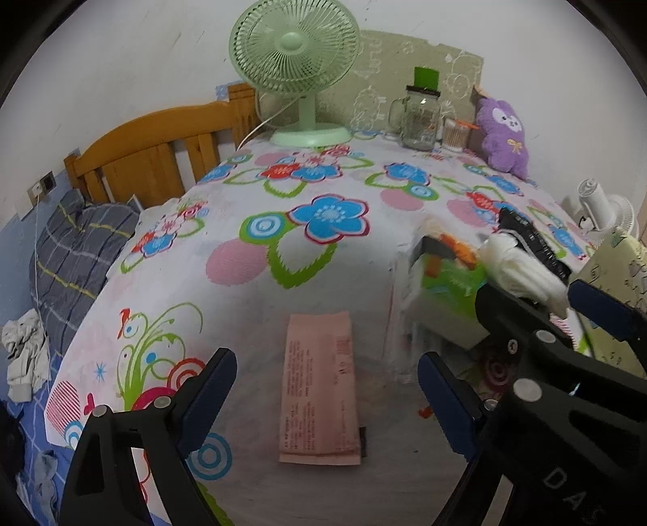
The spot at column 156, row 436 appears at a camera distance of 0.049 meters.
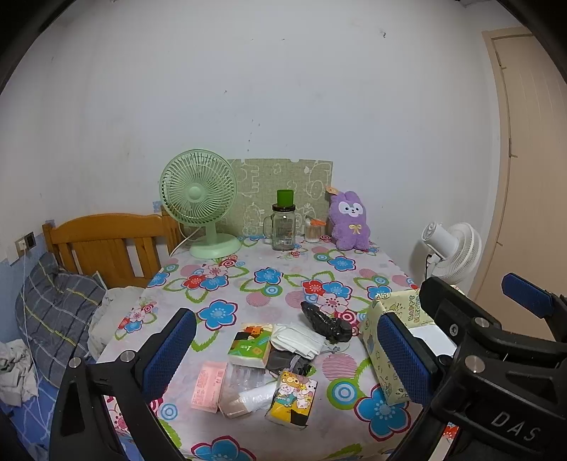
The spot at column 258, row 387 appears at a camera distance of 0.267 meters.
